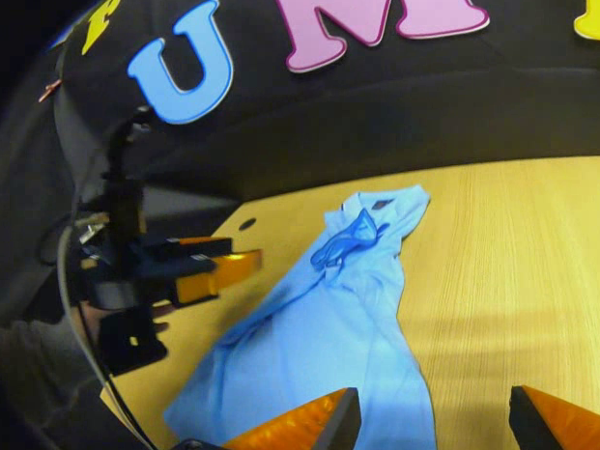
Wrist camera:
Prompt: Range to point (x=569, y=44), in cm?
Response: 28.9

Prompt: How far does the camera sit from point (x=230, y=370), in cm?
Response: 37.5

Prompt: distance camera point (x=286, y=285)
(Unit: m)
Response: 0.464

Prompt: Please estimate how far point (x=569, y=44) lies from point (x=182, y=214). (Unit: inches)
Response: 42.6

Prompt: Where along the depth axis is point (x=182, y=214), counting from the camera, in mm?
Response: 959

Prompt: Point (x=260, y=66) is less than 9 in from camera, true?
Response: no

